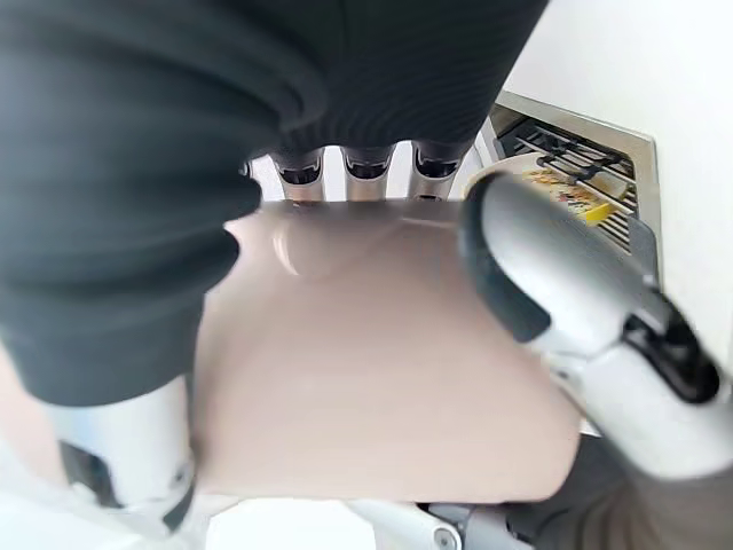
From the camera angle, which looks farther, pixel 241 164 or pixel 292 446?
pixel 292 446

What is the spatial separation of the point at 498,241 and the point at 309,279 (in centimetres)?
4.4

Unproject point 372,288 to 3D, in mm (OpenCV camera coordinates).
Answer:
(6, -1, 89)

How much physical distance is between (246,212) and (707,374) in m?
0.09

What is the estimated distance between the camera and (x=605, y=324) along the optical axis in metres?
0.07

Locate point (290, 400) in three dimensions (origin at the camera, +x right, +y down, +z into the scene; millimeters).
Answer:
(-14, 25, 85)

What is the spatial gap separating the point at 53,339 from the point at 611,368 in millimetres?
93

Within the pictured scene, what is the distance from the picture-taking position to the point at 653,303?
0.07 metres

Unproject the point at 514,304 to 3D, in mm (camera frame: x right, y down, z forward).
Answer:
(33, 2, 71)

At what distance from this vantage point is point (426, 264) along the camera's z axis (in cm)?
9.2

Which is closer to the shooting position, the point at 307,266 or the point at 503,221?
the point at 503,221

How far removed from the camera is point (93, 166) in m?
0.04

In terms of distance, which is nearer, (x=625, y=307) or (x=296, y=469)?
(x=625, y=307)

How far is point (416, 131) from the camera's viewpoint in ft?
0.27

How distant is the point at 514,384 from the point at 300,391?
0.159 feet

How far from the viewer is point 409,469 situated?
8.4 cm

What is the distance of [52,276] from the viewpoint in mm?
46

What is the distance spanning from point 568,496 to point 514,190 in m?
0.13

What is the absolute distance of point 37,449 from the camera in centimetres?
8.4

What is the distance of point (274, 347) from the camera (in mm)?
85

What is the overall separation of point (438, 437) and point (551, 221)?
5.2 cm
